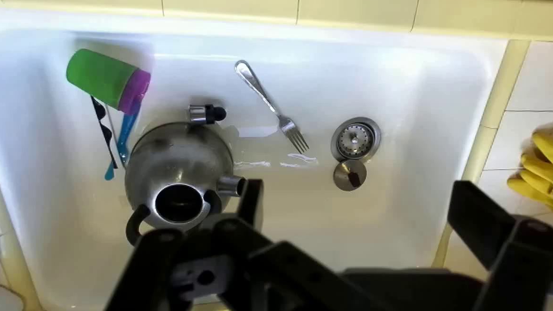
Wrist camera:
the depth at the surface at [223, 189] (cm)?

Looks like 58.7 cm.

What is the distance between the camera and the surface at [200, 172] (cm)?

Roughly 57.8 cm from the viewpoint.

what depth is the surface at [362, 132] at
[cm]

Around 72.5 cm.

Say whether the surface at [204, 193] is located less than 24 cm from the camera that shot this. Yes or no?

no

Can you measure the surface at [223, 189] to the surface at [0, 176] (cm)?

They're about 30.1 cm apart.

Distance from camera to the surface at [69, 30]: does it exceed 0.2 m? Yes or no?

yes

